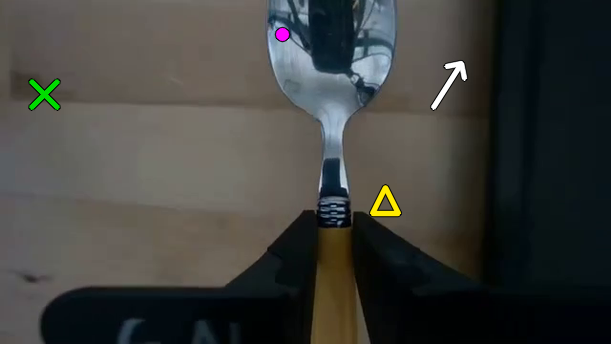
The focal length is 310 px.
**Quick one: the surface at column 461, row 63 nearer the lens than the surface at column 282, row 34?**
no

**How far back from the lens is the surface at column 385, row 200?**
roughly 13.4 cm

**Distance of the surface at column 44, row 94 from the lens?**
roughly 15.8 cm

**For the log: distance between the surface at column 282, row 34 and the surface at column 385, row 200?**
roughly 7.8 cm

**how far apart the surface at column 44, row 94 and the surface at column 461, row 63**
roughly 20.2 cm

